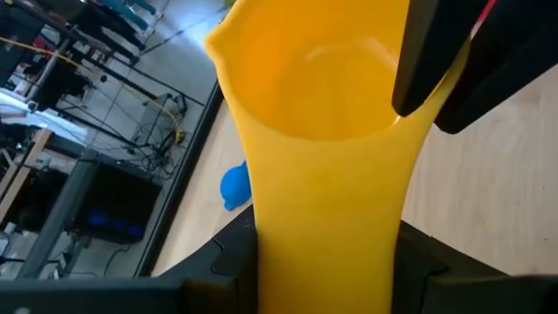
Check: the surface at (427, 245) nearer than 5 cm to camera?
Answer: no
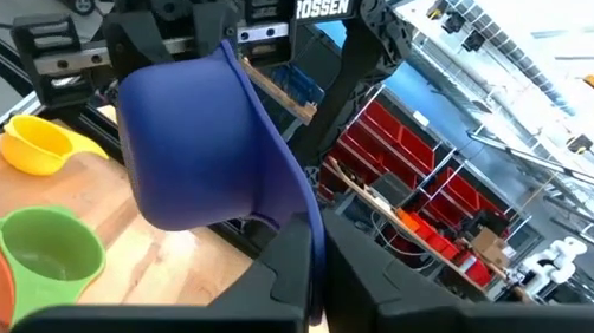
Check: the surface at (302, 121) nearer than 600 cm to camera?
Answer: yes
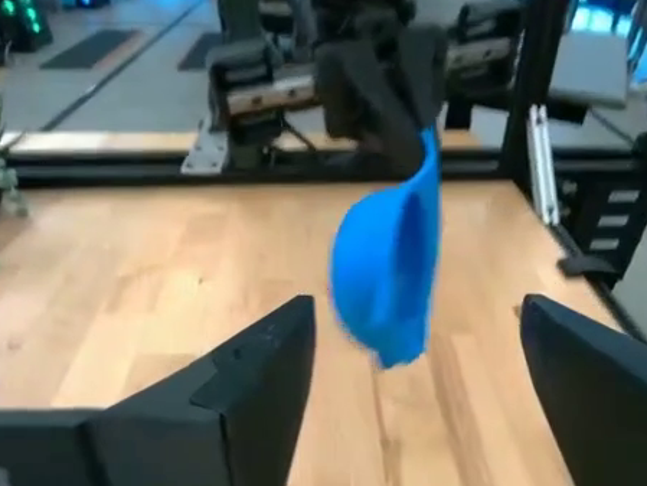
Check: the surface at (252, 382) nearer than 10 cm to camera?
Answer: yes
